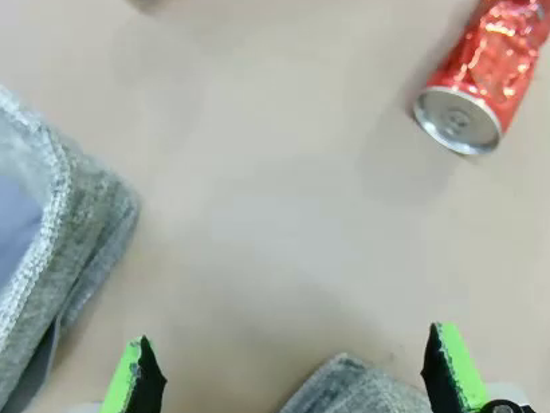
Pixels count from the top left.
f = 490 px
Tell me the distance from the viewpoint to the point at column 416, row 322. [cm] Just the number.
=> 25.6
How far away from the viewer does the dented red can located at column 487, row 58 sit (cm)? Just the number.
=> 23.3
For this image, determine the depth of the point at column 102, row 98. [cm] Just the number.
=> 25.2
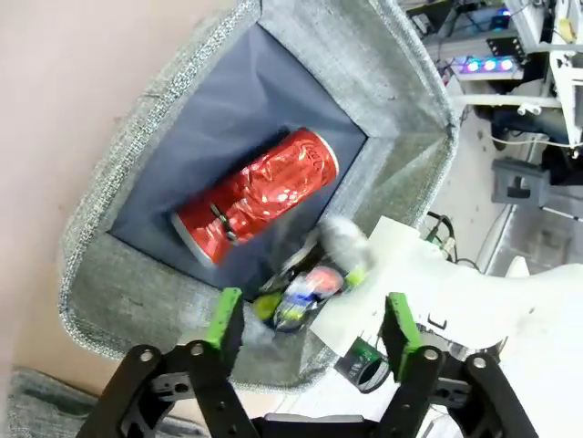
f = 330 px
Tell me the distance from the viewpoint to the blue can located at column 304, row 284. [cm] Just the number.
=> 27.4
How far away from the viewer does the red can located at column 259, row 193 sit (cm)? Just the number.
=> 23.7
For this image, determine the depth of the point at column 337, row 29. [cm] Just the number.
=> 23.3
